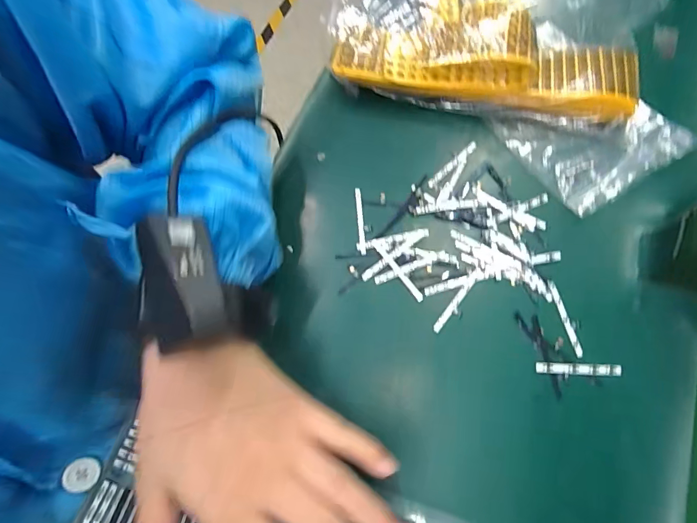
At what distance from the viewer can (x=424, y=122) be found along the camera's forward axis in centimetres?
36.5

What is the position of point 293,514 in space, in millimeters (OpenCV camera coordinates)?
(-28, 131, 209)

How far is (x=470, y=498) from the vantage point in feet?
0.856

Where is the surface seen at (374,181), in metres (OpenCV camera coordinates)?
(0.024, -0.070, 0.348)

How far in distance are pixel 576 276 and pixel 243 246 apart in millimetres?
245

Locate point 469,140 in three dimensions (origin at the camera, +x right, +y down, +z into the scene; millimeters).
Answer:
(110, -109, 352)

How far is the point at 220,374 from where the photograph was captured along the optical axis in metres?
0.218

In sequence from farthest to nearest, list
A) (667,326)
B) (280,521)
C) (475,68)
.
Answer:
(475,68) > (667,326) > (280,521)

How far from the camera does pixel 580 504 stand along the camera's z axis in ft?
0.805

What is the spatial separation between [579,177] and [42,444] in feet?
1.380

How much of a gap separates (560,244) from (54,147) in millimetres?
344

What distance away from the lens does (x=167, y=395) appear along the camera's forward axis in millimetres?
209

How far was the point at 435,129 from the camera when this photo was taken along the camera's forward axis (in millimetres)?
360

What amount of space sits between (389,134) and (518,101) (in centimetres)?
11.6

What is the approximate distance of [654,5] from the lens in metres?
0.316

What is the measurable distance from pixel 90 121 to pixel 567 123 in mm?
357

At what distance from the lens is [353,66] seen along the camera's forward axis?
1.167 feet

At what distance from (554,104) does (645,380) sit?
234 millimetres

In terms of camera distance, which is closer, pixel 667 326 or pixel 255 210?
pixel 255 210

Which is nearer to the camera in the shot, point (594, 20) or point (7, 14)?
point (7, 14)

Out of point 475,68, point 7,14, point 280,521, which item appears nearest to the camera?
point 7,14

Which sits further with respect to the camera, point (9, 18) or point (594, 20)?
point (594, 20)

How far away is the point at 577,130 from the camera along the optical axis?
1.114 feet
